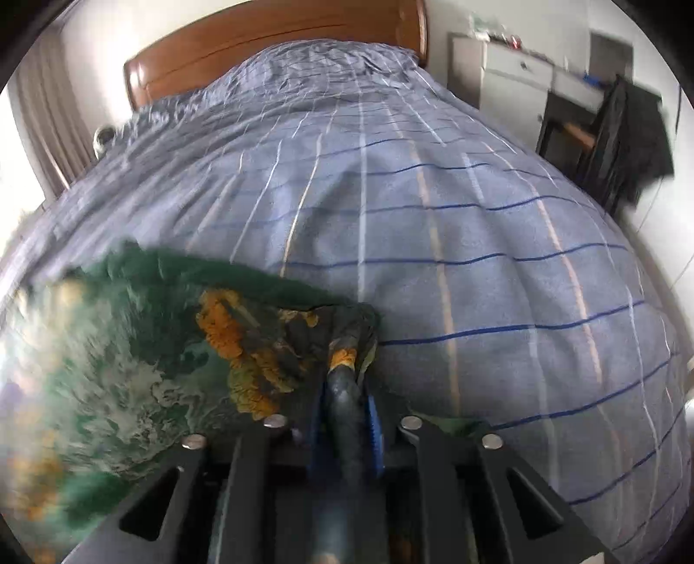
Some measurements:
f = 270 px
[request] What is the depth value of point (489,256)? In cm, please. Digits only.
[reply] 15.7
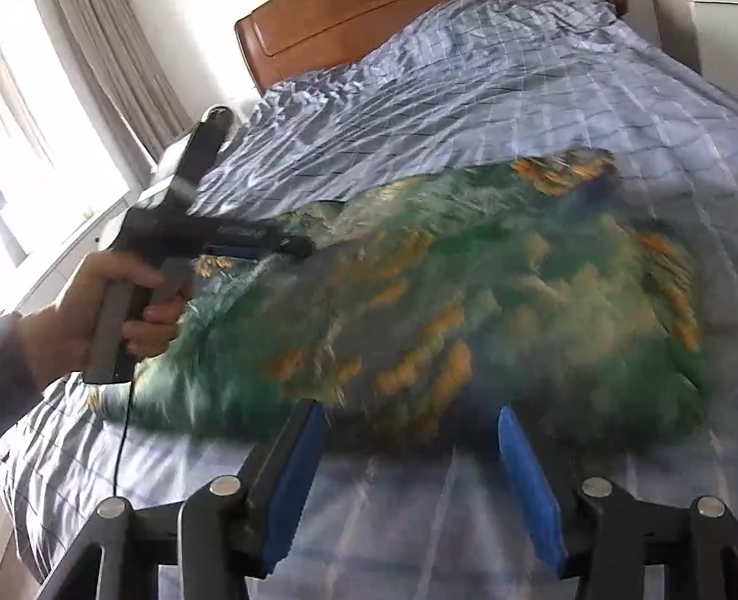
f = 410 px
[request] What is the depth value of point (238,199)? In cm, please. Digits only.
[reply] 83.0
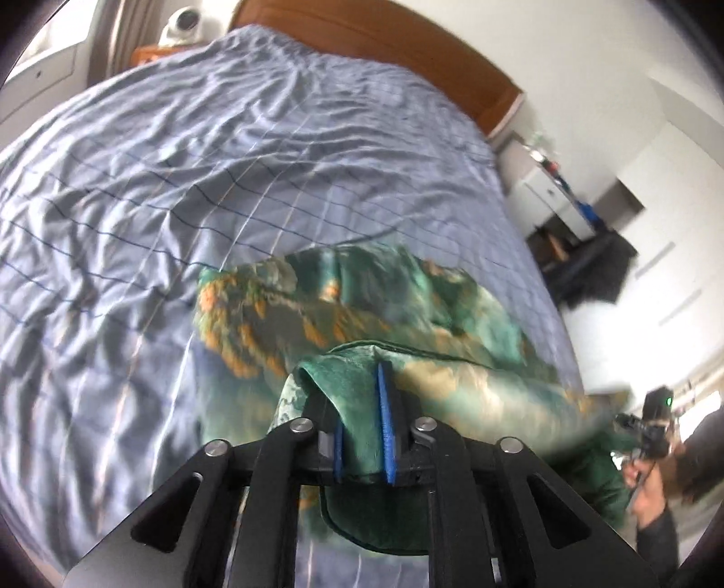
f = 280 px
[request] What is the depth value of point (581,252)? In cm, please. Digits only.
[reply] 152.9
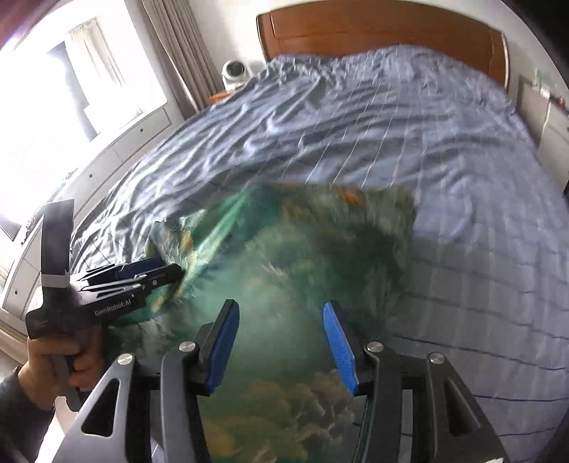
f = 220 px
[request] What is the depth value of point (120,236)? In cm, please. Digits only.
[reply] 42.8
